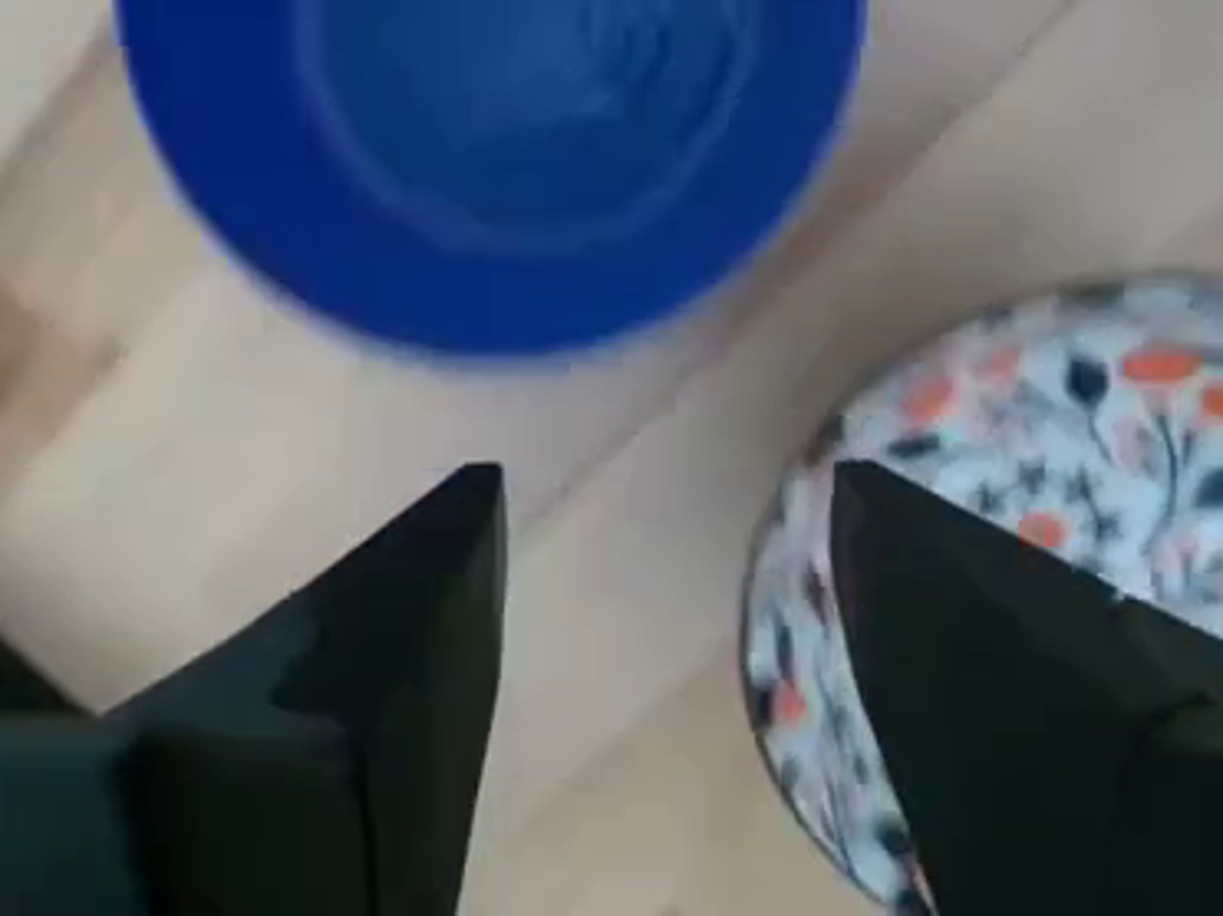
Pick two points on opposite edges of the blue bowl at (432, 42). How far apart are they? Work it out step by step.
Real size ≈ 12.6 cm
Edges: (123, 42), (858, 42)
Apparent size = 858 − 123 = 735 px
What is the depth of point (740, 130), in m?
0.206
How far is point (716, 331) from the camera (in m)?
0.219
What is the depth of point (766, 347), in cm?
21.9
